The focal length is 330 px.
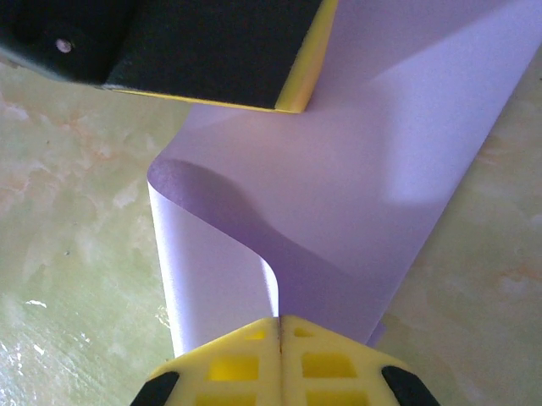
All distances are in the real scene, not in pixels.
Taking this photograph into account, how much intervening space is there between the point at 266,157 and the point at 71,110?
0.102 m

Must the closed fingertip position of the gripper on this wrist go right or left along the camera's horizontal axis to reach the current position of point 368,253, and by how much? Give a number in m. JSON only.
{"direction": "right", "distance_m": 0.029}

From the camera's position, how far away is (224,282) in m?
0.116

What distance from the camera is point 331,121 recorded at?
4.45 inches

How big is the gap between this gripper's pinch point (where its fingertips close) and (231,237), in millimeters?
39

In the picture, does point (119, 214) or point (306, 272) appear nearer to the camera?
point (306, 272)

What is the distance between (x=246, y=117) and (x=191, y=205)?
0.039 metres

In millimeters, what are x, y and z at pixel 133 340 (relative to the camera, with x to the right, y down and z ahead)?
(-56, 54, 130)

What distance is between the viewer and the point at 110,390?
131 millimetres

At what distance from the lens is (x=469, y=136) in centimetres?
10.0

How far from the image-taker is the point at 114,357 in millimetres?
132

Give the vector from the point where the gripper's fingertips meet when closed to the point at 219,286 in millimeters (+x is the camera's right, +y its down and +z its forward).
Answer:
(-21, -7, 23)

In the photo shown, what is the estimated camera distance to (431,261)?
0.101 m

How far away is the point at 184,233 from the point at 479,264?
3.87 inches

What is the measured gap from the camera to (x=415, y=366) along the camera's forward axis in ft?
0.327

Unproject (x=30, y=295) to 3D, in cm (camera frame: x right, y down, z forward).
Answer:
(-11.1, 4.2, 14.9)

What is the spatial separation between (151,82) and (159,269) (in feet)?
0.282

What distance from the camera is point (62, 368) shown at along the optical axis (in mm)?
139

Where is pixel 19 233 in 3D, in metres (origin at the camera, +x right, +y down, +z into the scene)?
(-0.120, 0.014, 0.155)

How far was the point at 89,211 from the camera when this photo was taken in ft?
0.471

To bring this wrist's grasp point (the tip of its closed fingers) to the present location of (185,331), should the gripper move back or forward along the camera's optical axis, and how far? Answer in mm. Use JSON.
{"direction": "forward", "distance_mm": 25}

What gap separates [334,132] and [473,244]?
56 millimetres

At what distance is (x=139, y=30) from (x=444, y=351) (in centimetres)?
11.4

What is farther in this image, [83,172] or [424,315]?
[83,172]
